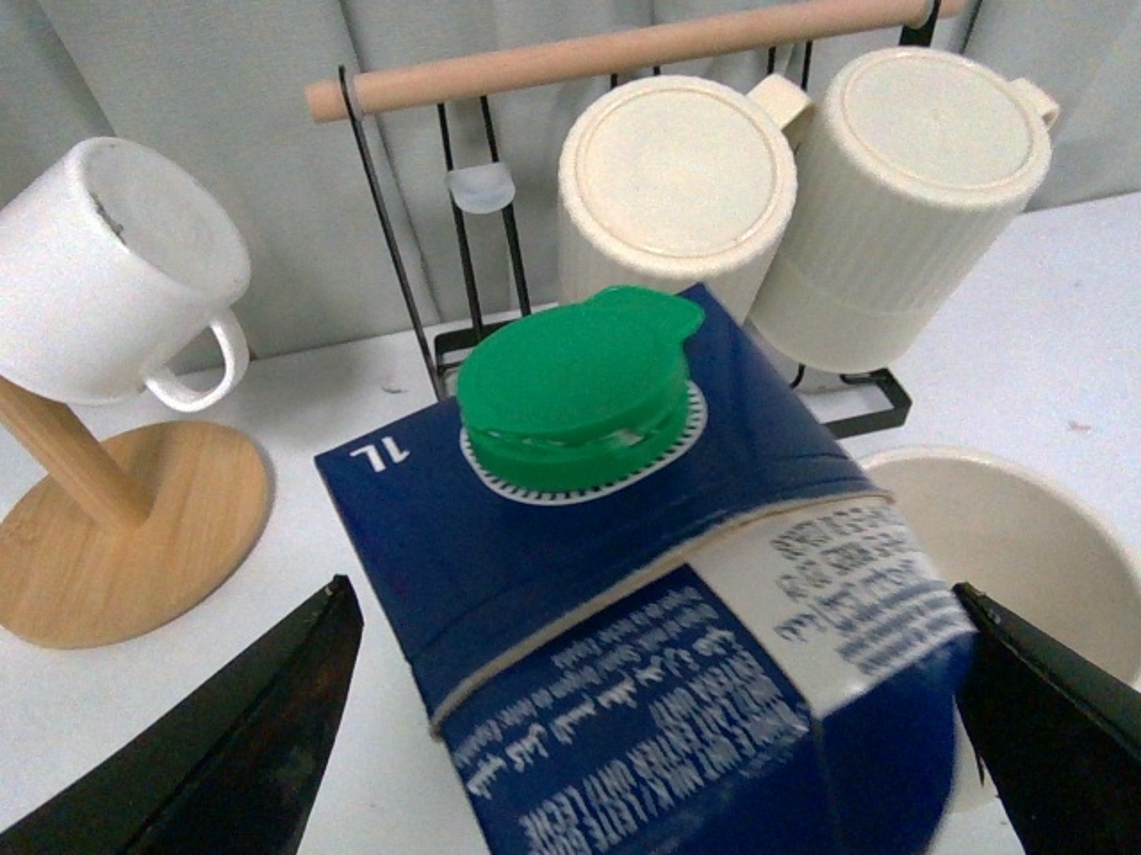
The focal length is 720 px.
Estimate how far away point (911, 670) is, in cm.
6.6
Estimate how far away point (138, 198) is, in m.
0.229
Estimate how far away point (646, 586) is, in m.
0.073
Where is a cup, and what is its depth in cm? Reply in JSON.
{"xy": [125, 262], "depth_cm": 21.5}
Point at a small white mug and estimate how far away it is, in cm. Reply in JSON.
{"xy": [674, 164], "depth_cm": 21.8}
